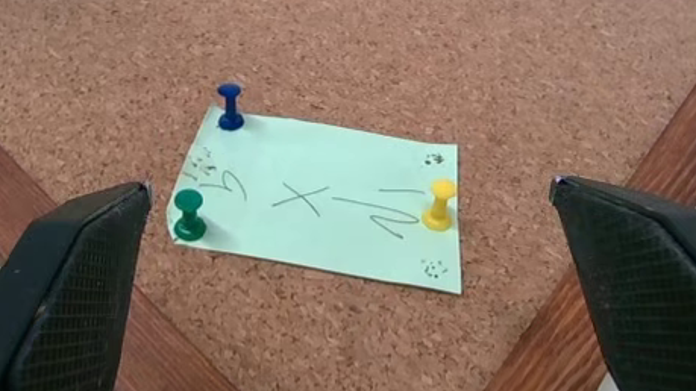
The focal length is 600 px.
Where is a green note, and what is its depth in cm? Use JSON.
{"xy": [323, 197], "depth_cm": 16.1}
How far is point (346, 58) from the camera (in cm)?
20.5
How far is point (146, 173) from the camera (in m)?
0.162
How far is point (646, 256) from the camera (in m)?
0.078
